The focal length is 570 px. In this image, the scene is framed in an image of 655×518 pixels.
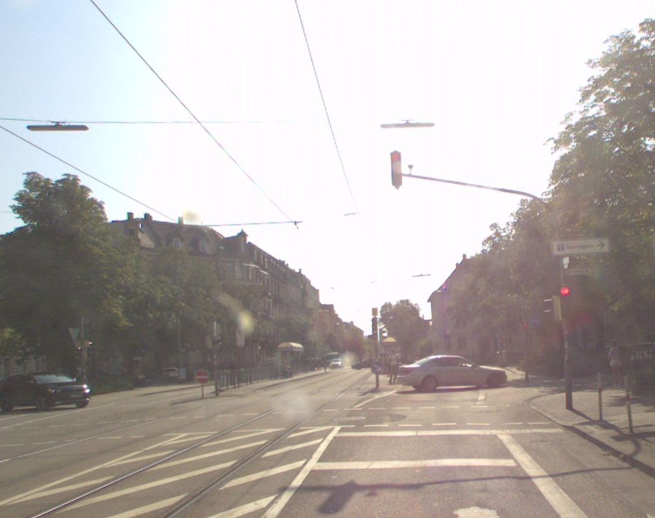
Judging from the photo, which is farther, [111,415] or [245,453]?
[111,415]

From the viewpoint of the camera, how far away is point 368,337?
2696 centimetres

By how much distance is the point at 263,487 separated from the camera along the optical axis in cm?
671

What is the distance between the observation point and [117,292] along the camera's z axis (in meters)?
44.5

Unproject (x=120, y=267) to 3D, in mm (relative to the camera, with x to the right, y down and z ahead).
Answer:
(-12480, 831, 39640)

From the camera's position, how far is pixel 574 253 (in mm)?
13748

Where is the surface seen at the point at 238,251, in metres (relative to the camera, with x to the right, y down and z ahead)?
(-11.21, -0.63, 82.76)

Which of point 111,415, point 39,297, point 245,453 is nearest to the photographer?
point 245,453

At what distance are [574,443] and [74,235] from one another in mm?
34204

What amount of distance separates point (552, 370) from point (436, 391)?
33.5 feet

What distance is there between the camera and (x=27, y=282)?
118 feet

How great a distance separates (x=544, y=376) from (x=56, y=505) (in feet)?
91.3

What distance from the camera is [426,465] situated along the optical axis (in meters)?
7.52

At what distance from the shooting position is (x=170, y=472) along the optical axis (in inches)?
324

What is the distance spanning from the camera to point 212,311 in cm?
5544

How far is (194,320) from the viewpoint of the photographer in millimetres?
53165

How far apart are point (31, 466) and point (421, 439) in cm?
641

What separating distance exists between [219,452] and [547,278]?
25.7m

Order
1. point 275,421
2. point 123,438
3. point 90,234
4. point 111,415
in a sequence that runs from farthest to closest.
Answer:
point 90,234 → point 111,415 → point 275,421 → point 123,438

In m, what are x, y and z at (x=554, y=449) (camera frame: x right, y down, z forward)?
(3.51, 2.88, 8.10)

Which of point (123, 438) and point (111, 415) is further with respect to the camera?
point (111, 415)

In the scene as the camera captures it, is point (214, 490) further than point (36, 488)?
No

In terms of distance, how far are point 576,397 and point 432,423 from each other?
685 centimetres
